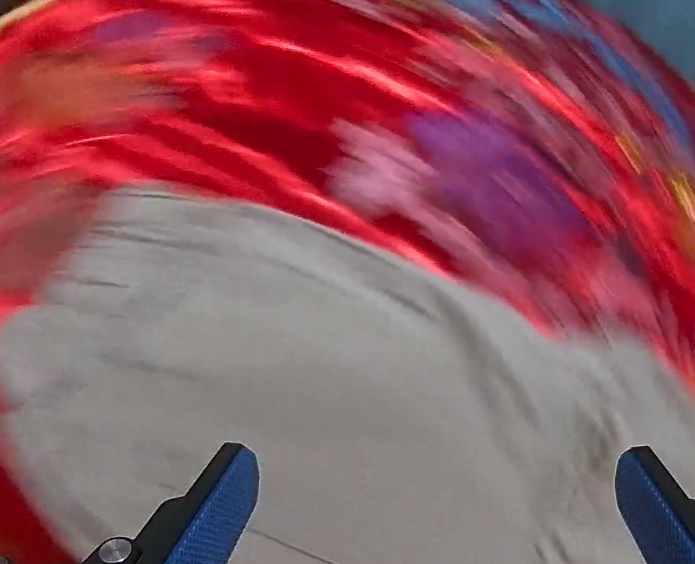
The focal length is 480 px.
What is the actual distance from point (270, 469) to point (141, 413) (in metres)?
0.056

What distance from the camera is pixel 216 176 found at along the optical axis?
292mm

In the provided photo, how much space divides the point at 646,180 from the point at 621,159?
4.7cm

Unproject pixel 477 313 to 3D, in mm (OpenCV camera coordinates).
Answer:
(75, 18, 270)

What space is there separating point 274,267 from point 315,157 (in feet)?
0.401

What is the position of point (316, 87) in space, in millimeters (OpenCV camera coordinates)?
(-31, -164, 385)

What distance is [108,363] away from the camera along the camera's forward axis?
18.2cm

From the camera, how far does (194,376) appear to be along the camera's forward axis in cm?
18.9

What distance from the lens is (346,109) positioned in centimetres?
37.8

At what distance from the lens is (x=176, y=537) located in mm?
75

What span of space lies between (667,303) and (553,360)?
21.3 cm

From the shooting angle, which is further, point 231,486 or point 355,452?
point 355,452

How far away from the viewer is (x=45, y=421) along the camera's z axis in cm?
15.8

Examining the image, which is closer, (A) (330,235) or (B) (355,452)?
(B) (355,452)

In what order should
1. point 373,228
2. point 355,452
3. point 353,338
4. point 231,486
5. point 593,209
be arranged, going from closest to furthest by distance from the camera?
point 231,486 < point 355,452 < point 353,338 < point 373,228 < point 593,209

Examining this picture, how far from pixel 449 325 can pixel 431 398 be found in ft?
0.157

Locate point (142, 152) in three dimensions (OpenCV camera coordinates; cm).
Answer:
(-13.5, -8.4, 28.5)

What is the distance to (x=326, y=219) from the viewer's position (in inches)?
11.87

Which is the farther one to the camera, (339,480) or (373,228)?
(373,228)

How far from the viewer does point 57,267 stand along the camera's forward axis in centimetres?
21.7

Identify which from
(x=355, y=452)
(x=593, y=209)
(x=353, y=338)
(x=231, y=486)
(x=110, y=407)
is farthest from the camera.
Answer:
(x=593, y=209)

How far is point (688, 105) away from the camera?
974 millimetres

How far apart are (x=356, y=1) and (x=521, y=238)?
1.266 feet
